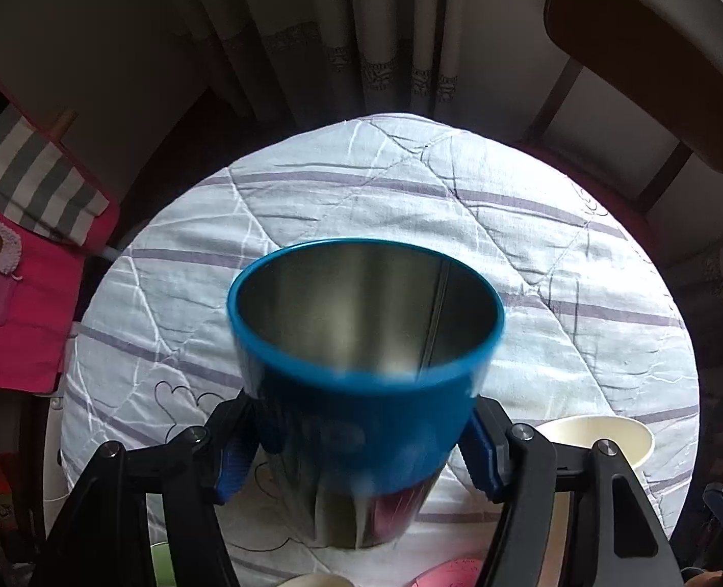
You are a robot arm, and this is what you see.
Where along the depth axis is the quilted round table at x=464, y=220, counting from the camera, in centimeters? No need to be exact.

17 cm.

The surface at x=126, y=334 is how far from the camera, in centimeters? No need to be exact.

18 cm.

between the surface at x=536, y=99 and the surface at x=244, y=76 which is further from camera

The surface at x=244, y=76.

Is the surface at x=124, y=234 nearer to the point the photo was taken from than the surface at x=216, y=419? (yes/no)

No.

i need the depth for the surface at x=129, y=327
(in centimeters) No need to be exact.

18 cm.

Compute the depth of the surface at x=306, y=481 in camera coordinates. (in centimeters) No need to be exact.

8 cm.

Estimate the distance that separates the quilted round table at x=464, y=220 and the surface at x=124, y=234. (in centimeters) No need to be exact.

104 cm.

